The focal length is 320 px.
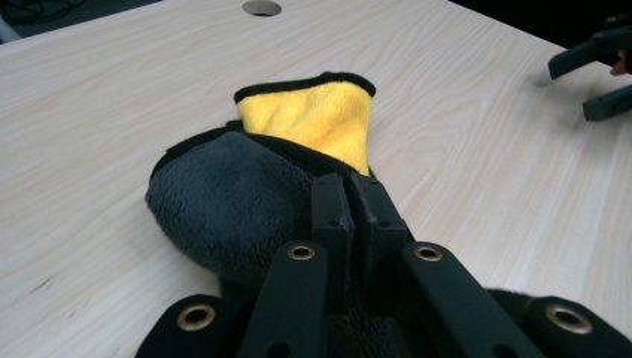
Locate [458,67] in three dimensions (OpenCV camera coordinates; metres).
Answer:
(0.163, -0.128, 0.370)

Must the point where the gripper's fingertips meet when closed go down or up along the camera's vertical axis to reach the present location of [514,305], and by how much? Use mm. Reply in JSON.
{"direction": "down", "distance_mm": 17}

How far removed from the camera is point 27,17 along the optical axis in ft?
5.399

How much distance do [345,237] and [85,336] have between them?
161 millimetres

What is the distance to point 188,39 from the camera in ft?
1.133

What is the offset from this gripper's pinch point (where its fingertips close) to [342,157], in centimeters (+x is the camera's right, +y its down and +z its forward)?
(0.8, -2.2, 10.6)

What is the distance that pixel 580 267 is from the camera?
0.717ft

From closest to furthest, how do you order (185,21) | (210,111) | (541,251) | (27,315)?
(27,315), (541,251), (210,111), (185,21)

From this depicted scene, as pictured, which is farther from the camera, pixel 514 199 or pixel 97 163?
pixel 514 199

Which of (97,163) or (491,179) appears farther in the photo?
(491,179)

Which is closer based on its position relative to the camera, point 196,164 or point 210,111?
point 196,164

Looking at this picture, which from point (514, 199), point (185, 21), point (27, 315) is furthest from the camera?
point (185, 21)

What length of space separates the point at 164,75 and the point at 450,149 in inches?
10.62

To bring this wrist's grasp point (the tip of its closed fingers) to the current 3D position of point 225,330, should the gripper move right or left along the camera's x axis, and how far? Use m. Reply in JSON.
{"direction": "left", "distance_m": 0.025}

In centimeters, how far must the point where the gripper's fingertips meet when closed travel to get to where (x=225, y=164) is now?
8.2

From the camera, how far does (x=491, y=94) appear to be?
1.126ft

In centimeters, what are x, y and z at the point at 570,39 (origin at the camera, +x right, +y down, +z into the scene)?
(39.2, -21.6, 49.5)

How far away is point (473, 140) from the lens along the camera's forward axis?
290mm

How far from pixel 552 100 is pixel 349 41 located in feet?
0.762

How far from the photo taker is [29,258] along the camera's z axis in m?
0.182

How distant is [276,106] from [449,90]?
0.203 meters

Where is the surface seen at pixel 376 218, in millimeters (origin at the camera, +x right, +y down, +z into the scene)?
(15, 10, 82)

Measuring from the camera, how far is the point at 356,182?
4.25 inches

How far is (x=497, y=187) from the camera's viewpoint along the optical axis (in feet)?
0.846

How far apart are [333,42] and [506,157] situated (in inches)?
8.74

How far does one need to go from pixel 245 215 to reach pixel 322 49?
269mm

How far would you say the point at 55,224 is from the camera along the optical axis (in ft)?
0.645
